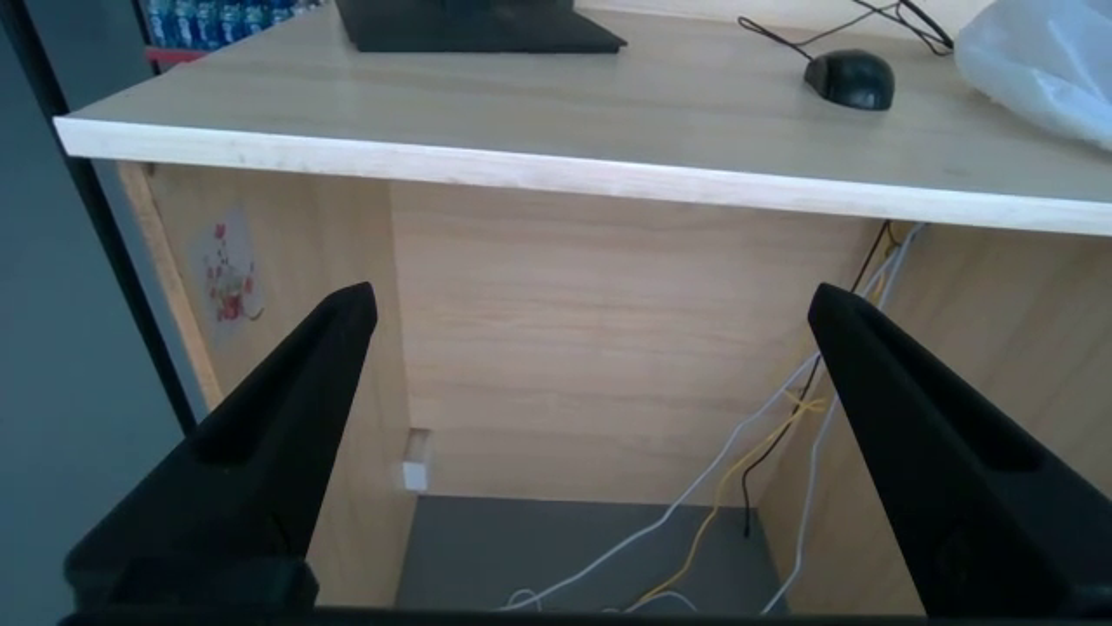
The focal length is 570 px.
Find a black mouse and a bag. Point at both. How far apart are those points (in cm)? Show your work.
Black mouse: pixel (852, 77), depth ~ 40.8 cm
Bag: pixel (1032, 46), depth ~ 37.7 cm
Offset across the image ~ 10.8 cm
Depth offset = 40.8 - 37.7 = 3.1 cm
Straight-line distance = sqrt(offset across the image**2 + depth offset**2) = sqrt(10.8**2 + 3.1**2) = 11.2 cm
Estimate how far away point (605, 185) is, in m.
0.27
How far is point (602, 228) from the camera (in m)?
0.82
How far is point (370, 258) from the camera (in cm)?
70.3
